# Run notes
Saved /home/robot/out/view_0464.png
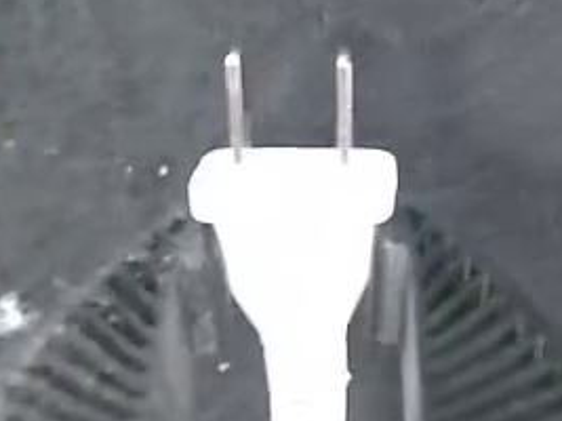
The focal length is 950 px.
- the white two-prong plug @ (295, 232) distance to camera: 4.6 in.
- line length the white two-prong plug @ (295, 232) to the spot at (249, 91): 1.0 in.
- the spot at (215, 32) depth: 5.1 in.
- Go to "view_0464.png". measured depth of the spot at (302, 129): 5.4 in.
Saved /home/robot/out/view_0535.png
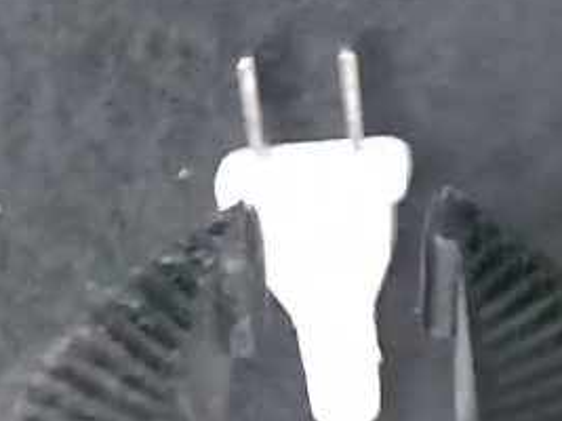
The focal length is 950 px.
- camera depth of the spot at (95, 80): 4.9 in.
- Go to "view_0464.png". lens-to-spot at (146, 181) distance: 5.5 in.
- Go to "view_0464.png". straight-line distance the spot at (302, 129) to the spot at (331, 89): 0.3 in.
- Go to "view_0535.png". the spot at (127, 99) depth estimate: 4.9 in.
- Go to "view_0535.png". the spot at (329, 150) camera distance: 4.9 in.
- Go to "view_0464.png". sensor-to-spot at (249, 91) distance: 5.3 in.
